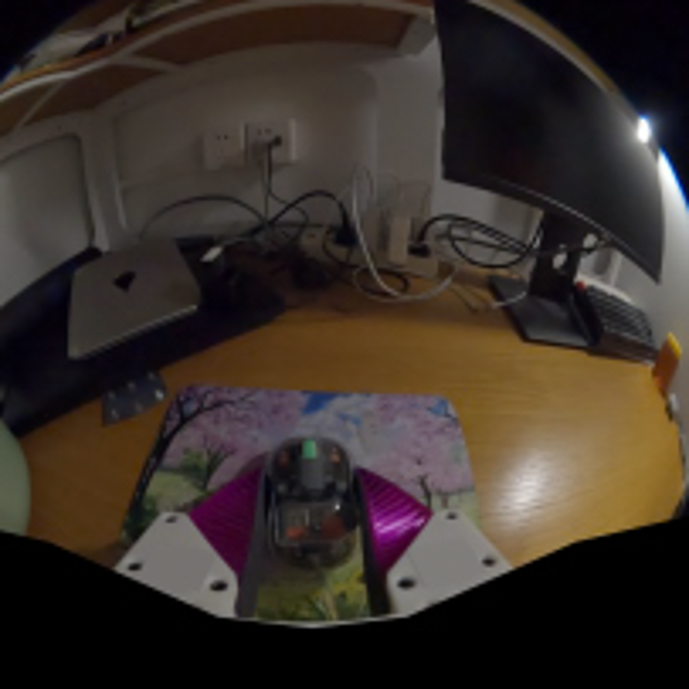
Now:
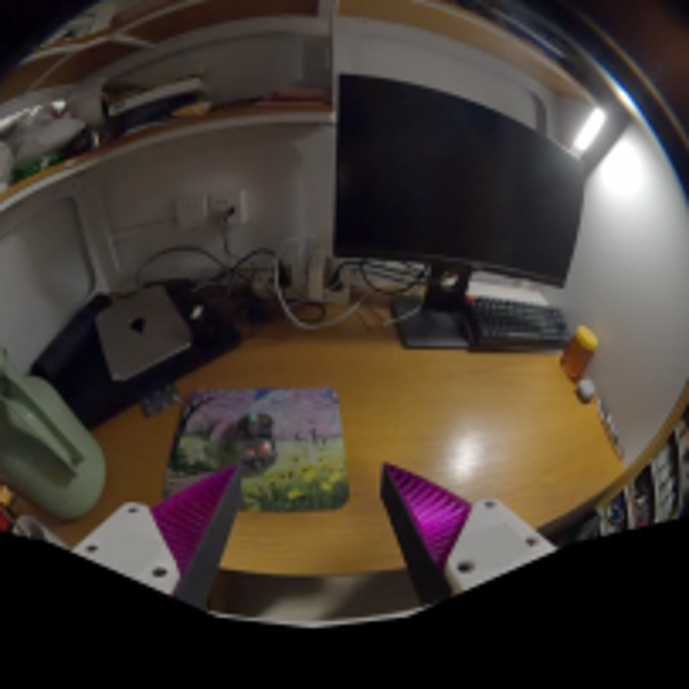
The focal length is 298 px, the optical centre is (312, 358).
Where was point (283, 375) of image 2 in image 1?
[356, 368]
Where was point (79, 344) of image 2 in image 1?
[46, 306]
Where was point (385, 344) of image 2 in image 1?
[499, 333]
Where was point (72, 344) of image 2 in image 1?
[36, 305]
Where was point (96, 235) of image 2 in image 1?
[101, 183]
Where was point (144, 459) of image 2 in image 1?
[90, 502]
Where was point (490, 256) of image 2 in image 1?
[614, 227]
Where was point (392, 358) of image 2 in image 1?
[514, 353]
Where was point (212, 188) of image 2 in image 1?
[252, 117]
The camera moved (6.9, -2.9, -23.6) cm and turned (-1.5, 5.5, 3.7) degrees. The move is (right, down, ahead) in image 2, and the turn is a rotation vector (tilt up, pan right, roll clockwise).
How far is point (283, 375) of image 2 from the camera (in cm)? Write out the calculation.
Same point in image 1: (356, 368)
Lens distortion: small
Corrected for the turn = (356, 368) rotated by (1.5, -5.5, -3.7) degrees = (327, 358)
Disparity in x = 327 - 283 = 44 px
Pixels from centre = 327 - 312 = 15 px
Depth = (focal length · move right - pixels from centre · move ahead) / disparity = (298 · 6.9 - 15 · (-23.6)) / 44 = (2056.2 - (-354)) / 44 = 2410.2 / 44 = 54.8 cm
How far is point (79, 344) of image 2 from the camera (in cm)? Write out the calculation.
Same point in image 1: (46, 306)
Lens distortion: too large to triangulate
Estimated depth ≈ 49.4 cm
